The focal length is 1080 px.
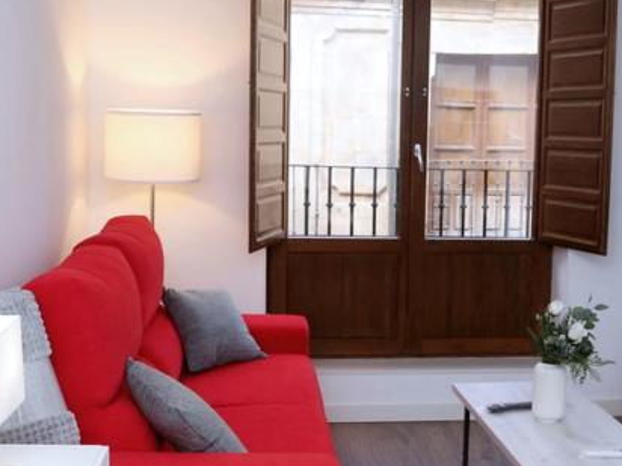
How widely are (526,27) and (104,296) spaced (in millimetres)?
3409

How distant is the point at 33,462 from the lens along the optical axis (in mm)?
2672

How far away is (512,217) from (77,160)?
2363 millimetres

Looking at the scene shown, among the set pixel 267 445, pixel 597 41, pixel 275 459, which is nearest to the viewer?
pixel 275 459

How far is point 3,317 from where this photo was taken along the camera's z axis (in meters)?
2.46

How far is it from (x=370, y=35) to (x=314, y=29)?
299 millimetres

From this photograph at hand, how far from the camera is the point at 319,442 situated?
372cm

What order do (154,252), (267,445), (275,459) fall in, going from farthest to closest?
(154,252) → (267,445) → (275,459)

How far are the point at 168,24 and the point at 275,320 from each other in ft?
5.28

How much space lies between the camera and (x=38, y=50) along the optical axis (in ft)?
14.1

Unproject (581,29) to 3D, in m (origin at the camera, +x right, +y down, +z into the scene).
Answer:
(1.41, -1.06, 5.52)

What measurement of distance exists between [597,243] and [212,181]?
79.4 inches

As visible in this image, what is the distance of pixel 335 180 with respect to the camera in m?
5.89

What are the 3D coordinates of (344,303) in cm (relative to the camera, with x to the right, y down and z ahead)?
(19, 39, 586)

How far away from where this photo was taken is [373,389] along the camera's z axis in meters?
5.92

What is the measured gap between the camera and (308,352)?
219 inches

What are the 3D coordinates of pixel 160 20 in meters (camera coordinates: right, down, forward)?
(-0.75, -1.07, 5.55)

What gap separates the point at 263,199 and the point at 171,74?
0.85 m

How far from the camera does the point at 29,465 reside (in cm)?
265

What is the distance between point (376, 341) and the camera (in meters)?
5.89

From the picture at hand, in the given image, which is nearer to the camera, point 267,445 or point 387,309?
point 267,445

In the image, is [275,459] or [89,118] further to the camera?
[89,118]
